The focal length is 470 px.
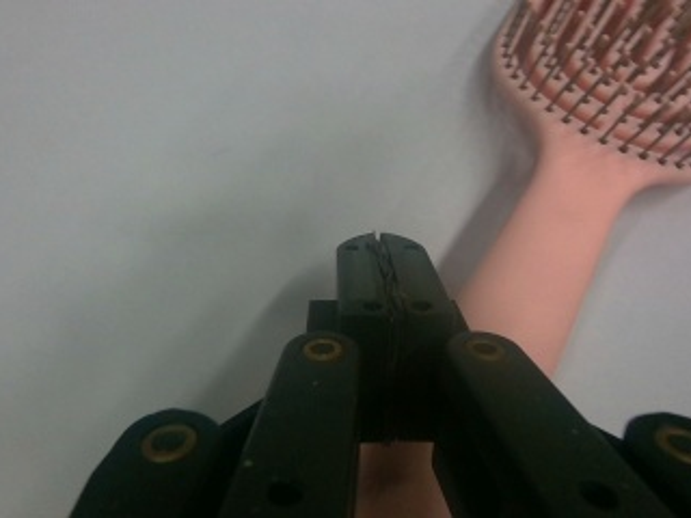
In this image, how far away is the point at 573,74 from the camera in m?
0.115

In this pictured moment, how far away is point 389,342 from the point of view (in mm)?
80

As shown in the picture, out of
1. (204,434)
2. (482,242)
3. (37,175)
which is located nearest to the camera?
(204,434)

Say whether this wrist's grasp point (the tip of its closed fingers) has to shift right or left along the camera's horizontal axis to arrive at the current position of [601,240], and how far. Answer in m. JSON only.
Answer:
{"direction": "right", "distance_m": 0.050}

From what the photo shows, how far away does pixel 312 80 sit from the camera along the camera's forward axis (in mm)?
141

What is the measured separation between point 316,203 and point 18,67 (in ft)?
0.348

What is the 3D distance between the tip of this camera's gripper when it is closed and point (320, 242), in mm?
22

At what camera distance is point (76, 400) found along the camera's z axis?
0.375ft

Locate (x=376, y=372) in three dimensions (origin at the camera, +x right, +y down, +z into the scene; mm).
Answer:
(5, 19, 81)

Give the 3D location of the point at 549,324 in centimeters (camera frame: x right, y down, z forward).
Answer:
(4.2, 1.4, 9.7)

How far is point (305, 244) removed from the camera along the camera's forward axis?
4.94 inches

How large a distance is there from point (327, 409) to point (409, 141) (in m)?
0.093

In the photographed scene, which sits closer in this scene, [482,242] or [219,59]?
[482,242]

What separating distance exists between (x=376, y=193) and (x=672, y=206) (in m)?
0.076

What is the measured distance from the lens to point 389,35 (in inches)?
5.72

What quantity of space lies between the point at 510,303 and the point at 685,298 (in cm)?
5.7

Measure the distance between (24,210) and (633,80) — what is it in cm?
16.3

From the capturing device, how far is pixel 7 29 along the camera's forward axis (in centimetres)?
14.8

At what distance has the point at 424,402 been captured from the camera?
0.270 ft

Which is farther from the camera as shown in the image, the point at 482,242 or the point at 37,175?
the point at 37,175

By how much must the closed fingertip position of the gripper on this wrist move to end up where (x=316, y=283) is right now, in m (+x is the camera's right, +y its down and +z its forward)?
(-0.014, -0.001, 0.009)

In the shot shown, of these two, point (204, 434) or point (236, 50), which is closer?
point (204, 434)

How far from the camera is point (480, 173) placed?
0.131 metres

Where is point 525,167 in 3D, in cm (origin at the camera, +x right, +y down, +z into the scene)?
(4.4, -2.3, 11.7)

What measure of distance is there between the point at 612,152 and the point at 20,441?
15.7cm

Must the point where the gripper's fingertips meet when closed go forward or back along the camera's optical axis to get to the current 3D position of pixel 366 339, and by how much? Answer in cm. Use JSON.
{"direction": "back", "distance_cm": 3.4}

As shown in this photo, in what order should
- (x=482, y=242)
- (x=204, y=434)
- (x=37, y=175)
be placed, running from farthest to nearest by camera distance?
(x=37, y=175) > (x=482, y=242) > (x=204, y=434)
